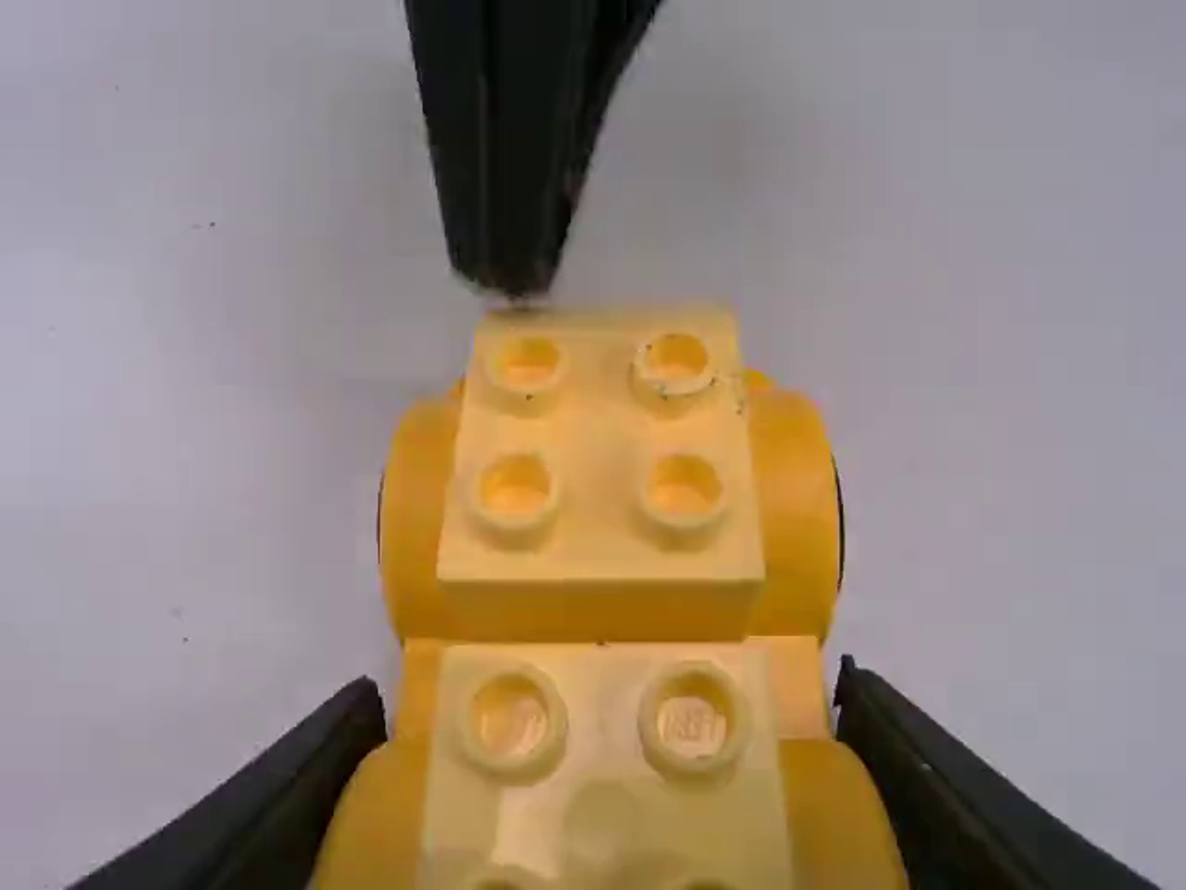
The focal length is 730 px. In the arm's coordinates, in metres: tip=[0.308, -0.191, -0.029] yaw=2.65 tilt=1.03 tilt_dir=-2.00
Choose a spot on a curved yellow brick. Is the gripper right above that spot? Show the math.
Curved yellow brick: pixel (838, 824)
Spot straight below the gripper: (612, 714)
Error right in the image ~ 0.024 m
Error up in the image ~ -0.015 m
Image right, in the arm's axes = (cos(yaw), sin(yaw)) = (cos(2.65), sin(2.65)) = (-0.882, 0.472)
Image up, in the arm's axes = (-sin(yaw), cos(yaw)) = (-0.472, -0.882)
Move = error right * image right + error up * image up = 0.024 * (-0.882, 0.472) + (-0.015) * (-0.472, -0.882) = (-0.014, 0.025) m
Target = tip + move = (0.308, -0.191) + (-0.014, 0.025) = (0.294, -0.166) m
Length of the move = sqrt((-0.014)**2 + 0.025**2) = 0.029 m
Lined up (within 0.02 m)? 0.029 >= 0.02, so no
